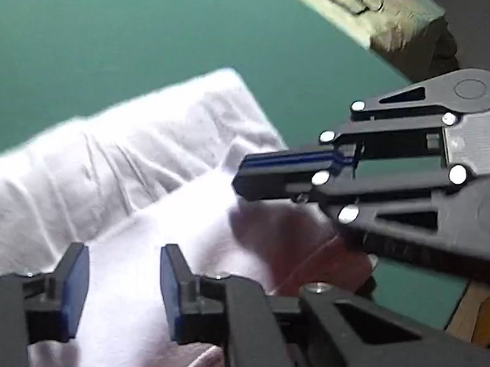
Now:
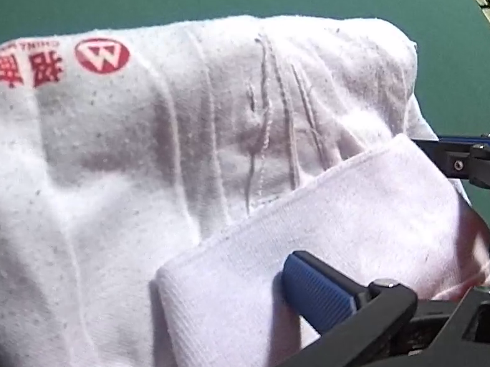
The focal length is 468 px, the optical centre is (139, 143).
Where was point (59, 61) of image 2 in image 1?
out of view
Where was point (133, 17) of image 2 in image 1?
[5, 145]
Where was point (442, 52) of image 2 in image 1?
[292, 77]
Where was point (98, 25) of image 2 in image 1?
out of view
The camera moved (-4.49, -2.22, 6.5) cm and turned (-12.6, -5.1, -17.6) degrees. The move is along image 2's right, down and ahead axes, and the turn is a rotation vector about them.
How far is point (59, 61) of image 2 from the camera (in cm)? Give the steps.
Same point in image 1: out of view, so can't triangulate
Depth by eye: about 14.8 cm
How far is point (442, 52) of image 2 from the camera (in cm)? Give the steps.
Same point in image 1: (292, 77)
Lens distortion: too large to triangulate
Depth by eye: about 32.2 cm
